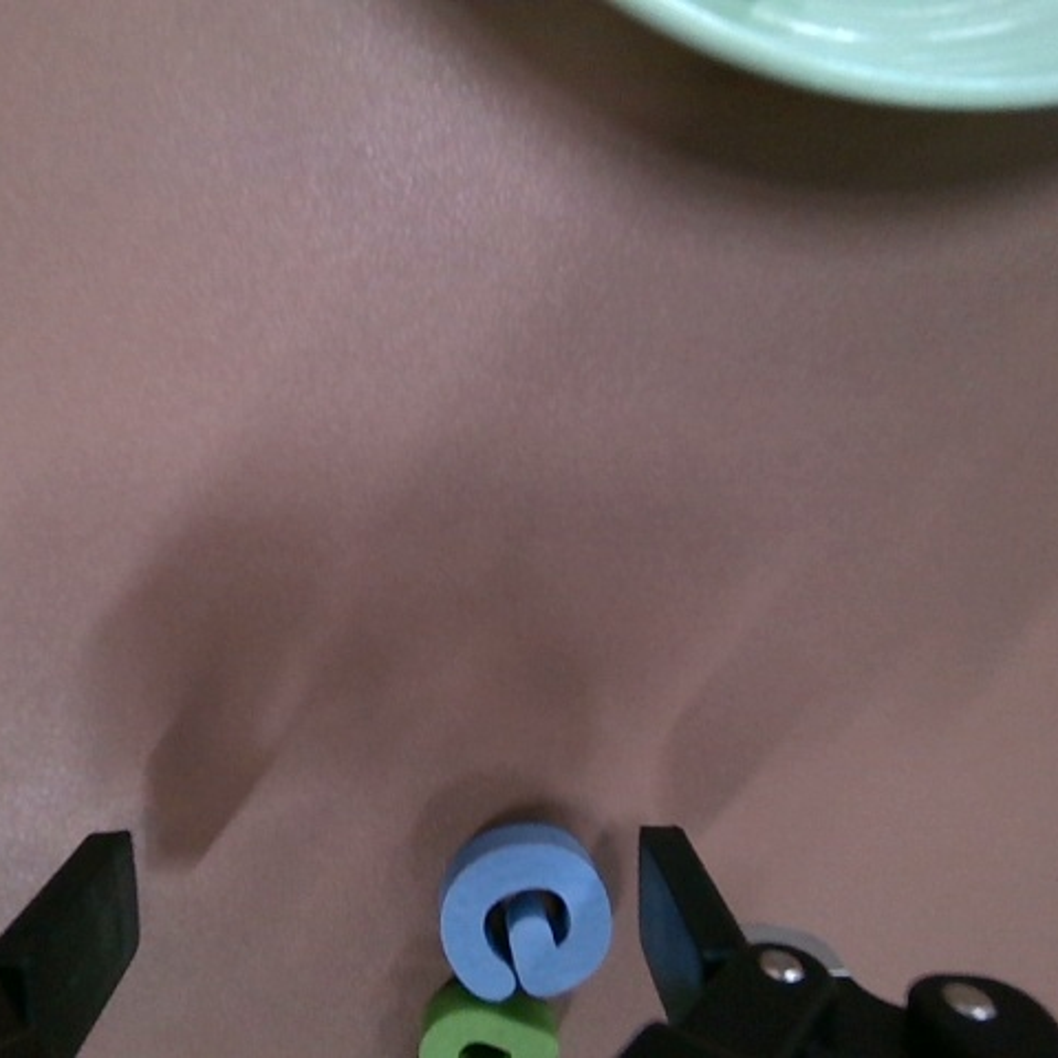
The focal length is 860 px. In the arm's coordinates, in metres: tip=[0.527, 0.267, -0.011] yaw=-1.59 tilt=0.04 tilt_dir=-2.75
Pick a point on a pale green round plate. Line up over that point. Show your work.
Pale green round plate: at (911, 54)
Spot straight below the gripper: (387, 842)
Gap right in the picture ≈ 0.080 m
Gap up in the picture ≈ 0.134 m
Picture right, in the arm's axes = (cos(yaw), sin(yaw)) = (cos(-1.59), sin(-1.59)) = (-0.019, -1.000)
Picture up, in the arm's axes = (-sin(yaw), cos(yaw)) = (1.000, -0.019)
Move = gap right * picture right + gap up * picture up = 0.080 * (-0.019, -1.000) + 0.134 * (1.000, -0.019) = (0.132, -0.083) m
Goal = tip + move = (0.527, 0.267) + (0.132, -0.083) = (0.659, 0.184) m
Length of the move = sqrt(0.132^2 + (-0.083)^2) = 0.156 m
Lined up before the move (within 0.02 m)? 0.156 >= 0.02, so no
